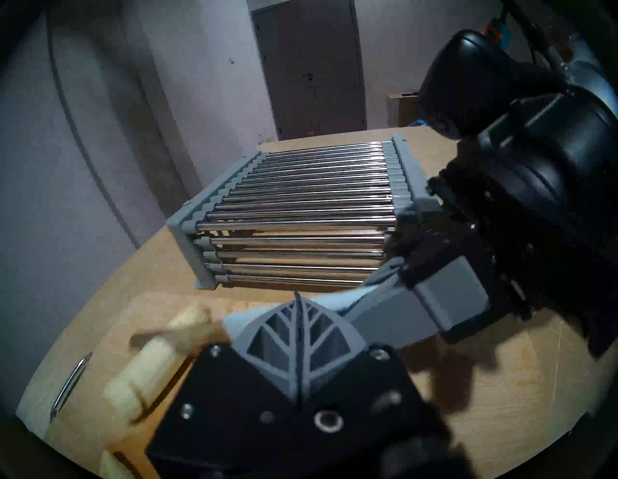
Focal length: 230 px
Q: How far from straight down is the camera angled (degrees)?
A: roughly 56°
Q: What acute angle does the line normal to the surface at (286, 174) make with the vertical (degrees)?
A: roughly 4°
